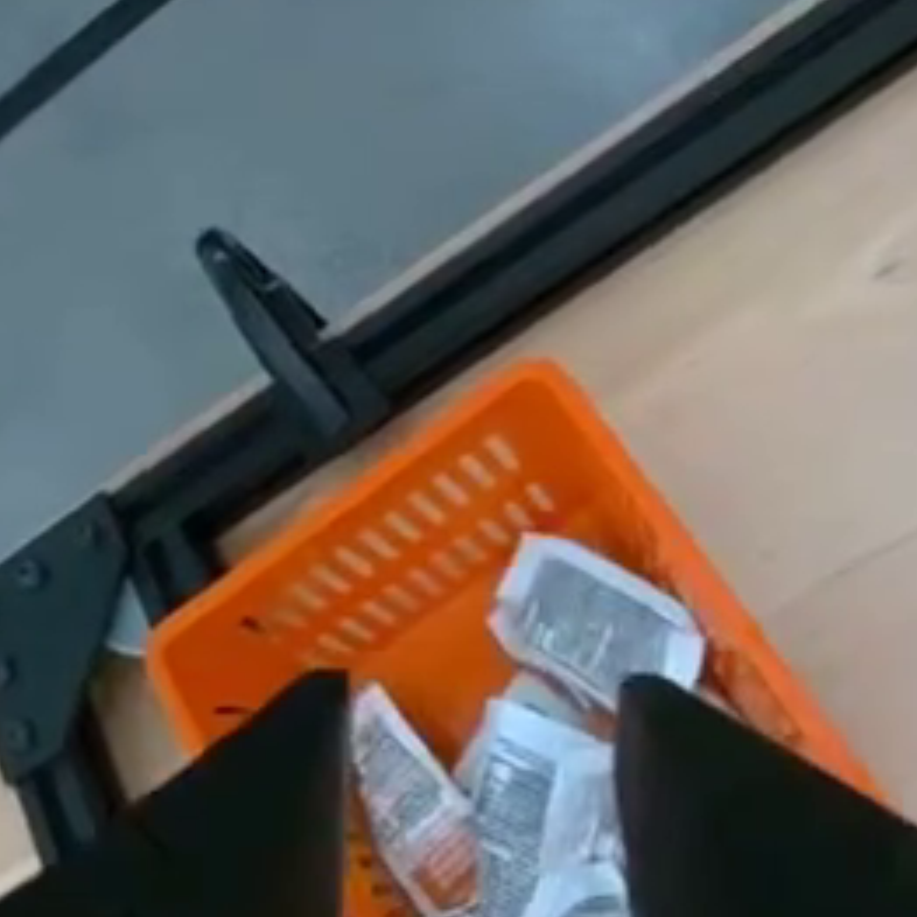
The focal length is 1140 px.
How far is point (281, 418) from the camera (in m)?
0.30
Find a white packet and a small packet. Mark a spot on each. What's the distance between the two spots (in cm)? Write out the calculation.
White packet: pixel (586, 624), depth ≈ 25.7 cm
Small packet: pixel (414, 803), depth ≈ 26.7 cm
Offset across the image ≈ 5.8 cm
Depth offset = 26.7 − 25.7 = 1.0 cm
Distance = √(offset across the image² + depth offset²) = √(5.8² + 1.0²) = 5.9 cm
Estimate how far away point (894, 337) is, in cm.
26.7
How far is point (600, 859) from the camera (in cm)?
24.6
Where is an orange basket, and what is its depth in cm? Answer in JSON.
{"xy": [358, 596], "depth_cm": 27.4}
